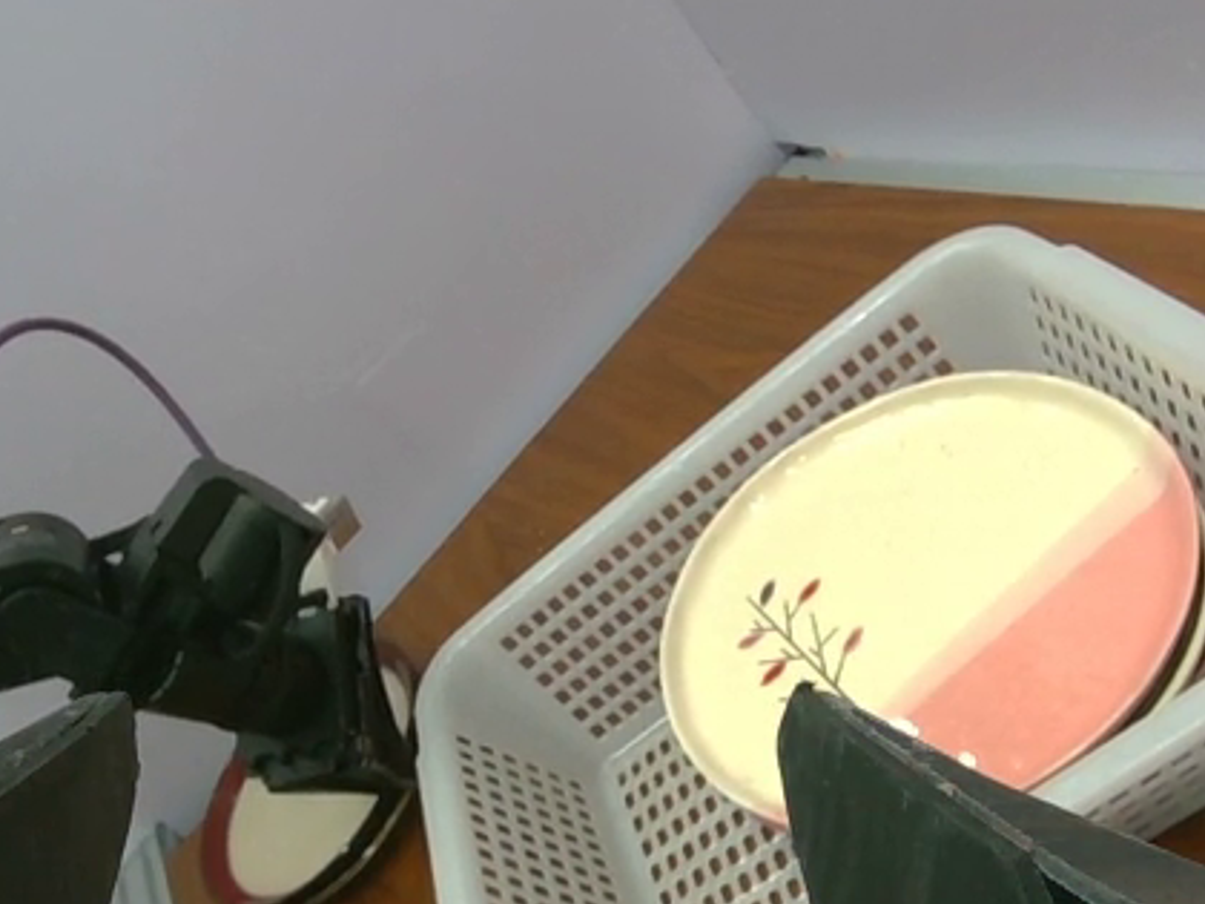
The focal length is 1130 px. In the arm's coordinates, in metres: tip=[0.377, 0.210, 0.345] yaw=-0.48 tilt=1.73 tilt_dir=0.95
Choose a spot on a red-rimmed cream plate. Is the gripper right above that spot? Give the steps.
Red-rimmed cream plate: at (968, 558)
Going straight down, the gripper lands: below the picture
Error right in the picture ≈ 0.045 m
Error up in the picture ≈ 0.233 m
Picture right, in the arm's axes = (cos(yaw), sin(yaw)) = (cos(-0.48), sin(-0.48)) = (0.887, -0.462)
Picture up, in the arm's axes = (-sin(yaw), cos(yaw)) = (0.462, 0.887)
Move = error right × picture right + error up × picture up = 0.045 × (0.887, -0.462) + 0.233 × (0.462, 0.887) = (0.148, 0.186) m
Target = tip + move = (0.377, 0.210) + (0.148, 0.186) = (0.525, 0.396) m
Length of the move = √(0.148² + 0.186²) = 0.238 m
Lined up (within 0.02 m)? 0.238 ≥ 0.02, so no
